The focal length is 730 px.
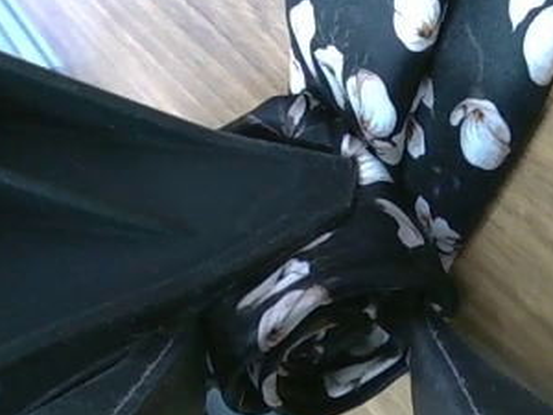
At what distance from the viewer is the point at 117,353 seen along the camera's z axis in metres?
0.122

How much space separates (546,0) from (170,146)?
0.074 m

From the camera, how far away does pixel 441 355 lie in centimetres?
11.4

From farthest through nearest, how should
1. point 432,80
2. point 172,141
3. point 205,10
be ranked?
point 205,10
point 172,141
point 432,80

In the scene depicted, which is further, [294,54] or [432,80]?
[294,54]

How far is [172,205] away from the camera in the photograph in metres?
0.133

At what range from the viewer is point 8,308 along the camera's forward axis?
0.116 m

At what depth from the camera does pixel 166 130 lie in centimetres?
14.0

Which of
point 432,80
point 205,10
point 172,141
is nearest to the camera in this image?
point 432,80

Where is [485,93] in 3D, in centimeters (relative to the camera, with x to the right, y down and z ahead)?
(3.3, -1.8, 11.1)

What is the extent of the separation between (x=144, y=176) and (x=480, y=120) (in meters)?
0.062

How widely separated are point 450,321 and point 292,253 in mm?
40

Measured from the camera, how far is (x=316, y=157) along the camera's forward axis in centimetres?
13.9

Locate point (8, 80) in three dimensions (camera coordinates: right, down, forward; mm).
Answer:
(-47, -22, 132)

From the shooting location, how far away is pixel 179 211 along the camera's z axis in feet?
0.435

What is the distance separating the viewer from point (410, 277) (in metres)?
0.127

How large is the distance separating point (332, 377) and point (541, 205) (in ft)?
0.178

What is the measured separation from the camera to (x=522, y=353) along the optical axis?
129 mm

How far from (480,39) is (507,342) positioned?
5.7cm

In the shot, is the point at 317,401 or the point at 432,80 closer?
the point at 432,80

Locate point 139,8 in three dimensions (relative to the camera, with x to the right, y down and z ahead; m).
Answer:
(-0.047, -0.069, 0.259)

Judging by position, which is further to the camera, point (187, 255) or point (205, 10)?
point (205, 10)

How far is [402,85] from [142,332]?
61mm
